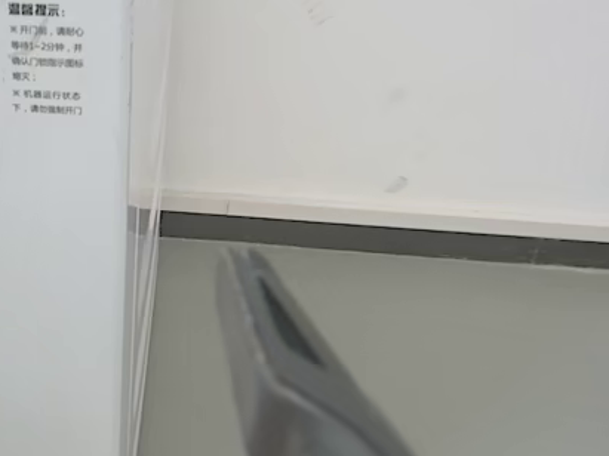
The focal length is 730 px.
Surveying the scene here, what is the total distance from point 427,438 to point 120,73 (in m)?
0.630

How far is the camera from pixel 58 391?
0.377m

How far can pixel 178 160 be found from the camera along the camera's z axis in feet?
3.213

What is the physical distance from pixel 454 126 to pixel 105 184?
28.52 inches

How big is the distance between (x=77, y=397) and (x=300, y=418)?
12.76 inches

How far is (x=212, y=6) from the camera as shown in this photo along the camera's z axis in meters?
0.867

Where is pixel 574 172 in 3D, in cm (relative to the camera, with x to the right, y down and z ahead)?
(31.0, -6.8, 102.8)

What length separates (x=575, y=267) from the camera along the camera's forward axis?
110.6 cm

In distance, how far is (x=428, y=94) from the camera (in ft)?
3.123

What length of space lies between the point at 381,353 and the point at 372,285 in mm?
125

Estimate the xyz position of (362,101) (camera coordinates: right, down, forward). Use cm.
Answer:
(6.3, -15.5, 95.2)

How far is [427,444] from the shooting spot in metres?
0.814

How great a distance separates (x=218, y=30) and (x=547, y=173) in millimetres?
440

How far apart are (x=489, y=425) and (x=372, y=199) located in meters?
0.317

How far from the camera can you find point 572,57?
942 mm

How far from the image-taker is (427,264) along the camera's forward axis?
1.067 meters

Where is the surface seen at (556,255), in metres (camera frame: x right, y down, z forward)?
(0.308, 0.034, 1.090)

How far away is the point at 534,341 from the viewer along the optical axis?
97.2 centimetres
